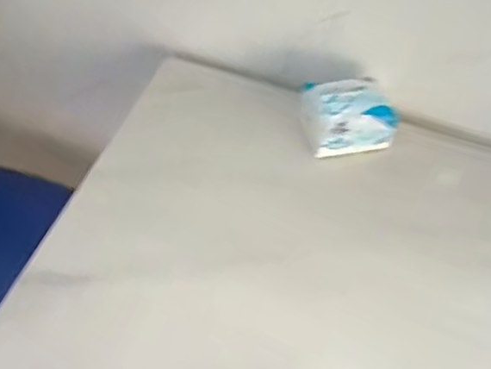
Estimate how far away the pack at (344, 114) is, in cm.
82.3
